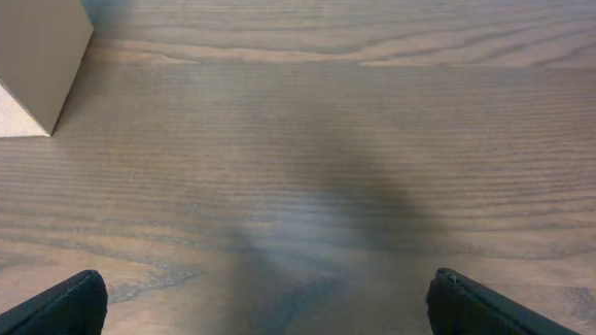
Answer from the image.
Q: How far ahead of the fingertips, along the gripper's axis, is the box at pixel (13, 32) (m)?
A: About 0.158 m.
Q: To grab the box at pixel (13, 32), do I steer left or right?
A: Looks like left.
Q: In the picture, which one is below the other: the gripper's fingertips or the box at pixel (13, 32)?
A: The gripper's fingertips appear below the box at pixel (13, 32) in the picture.
